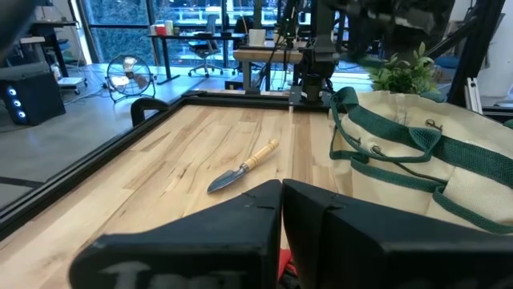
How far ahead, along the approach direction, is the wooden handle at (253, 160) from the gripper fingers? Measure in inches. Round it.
12
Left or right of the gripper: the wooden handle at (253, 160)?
left
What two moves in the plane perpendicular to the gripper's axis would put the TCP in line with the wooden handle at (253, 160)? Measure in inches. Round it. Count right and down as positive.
-1, 5
